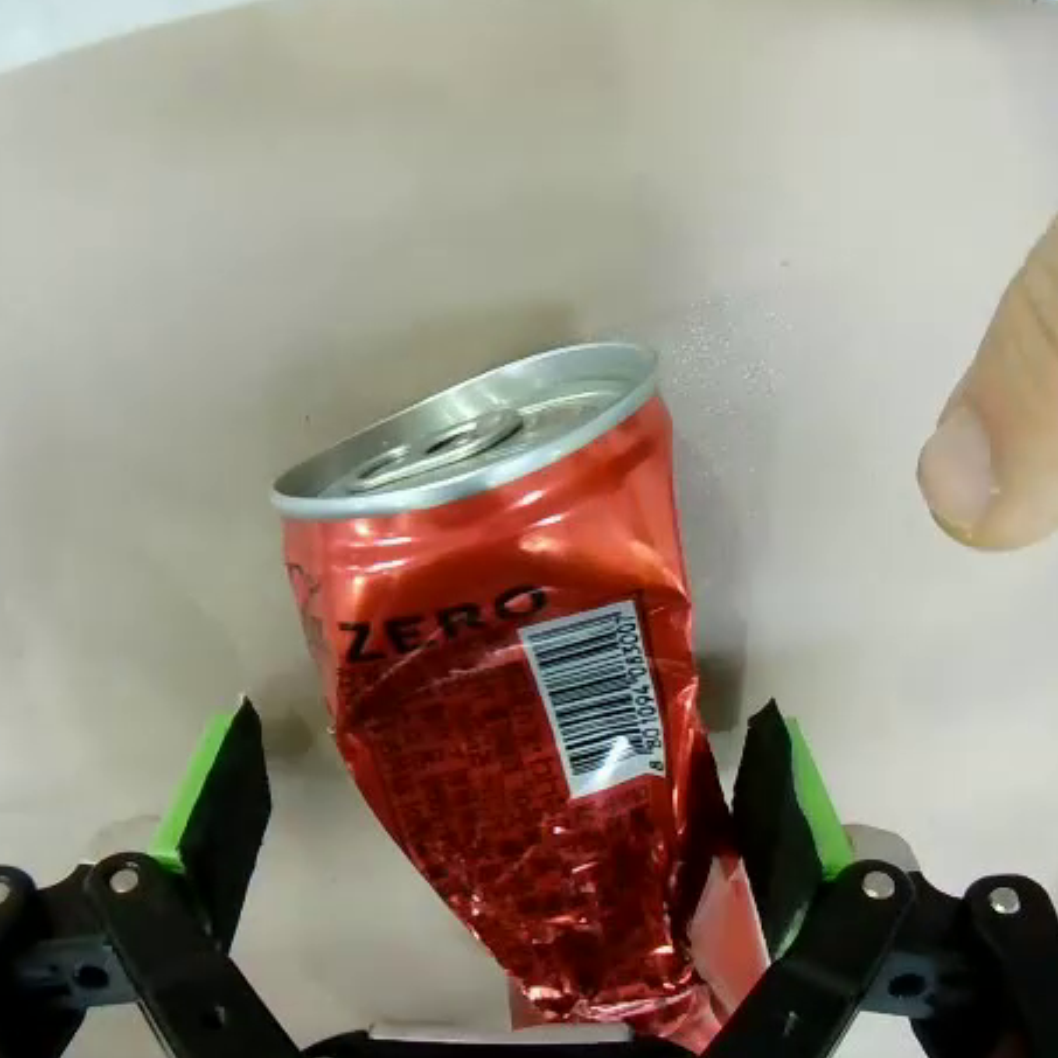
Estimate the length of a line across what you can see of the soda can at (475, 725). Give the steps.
Actual size ≈ 4.4 cm
Edges: (340, 749), (697, 687)
Apparent size = √((697 − 340)² + (749 − 687)²) = 362 px
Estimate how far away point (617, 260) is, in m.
0.122
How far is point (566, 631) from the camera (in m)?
0.093
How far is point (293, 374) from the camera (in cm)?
12.8
